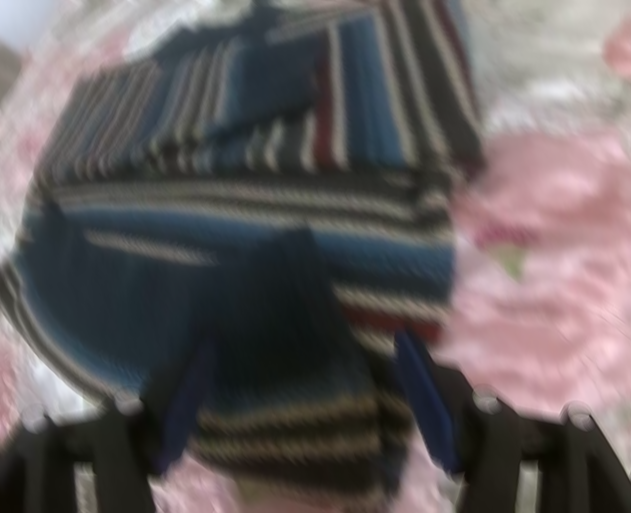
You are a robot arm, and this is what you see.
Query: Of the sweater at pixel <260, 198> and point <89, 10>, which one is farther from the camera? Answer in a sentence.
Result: As for point <89, 10> and the sweater at pixel <260, 198>, the farther away is point <89, 10>.
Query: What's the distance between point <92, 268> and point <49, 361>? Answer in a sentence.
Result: The distance of point <92, 268> from point <49, 361> is about 4.2 inches.
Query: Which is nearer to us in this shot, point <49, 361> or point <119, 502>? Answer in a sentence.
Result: For point <49, 361> versus point <119, 502>, closer to the camera is point <119, 502>.
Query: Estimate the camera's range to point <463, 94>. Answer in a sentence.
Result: The z-distance from the camera to point <463, 94> is 6.8 inches.
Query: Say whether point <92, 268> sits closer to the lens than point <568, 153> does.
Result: no
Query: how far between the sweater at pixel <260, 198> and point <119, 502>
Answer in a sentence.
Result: A string stretched from the sweater at pixel <260, 198> to point <119, 502> would measure 8.2 inches.
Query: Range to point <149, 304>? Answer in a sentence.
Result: From where the picture was taken, point <149, 304> is about 9.2 inches away.
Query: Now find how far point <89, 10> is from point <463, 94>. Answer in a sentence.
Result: The 3D distance between point <463, 94> and point <89, 10> comes to 33.8 inches.
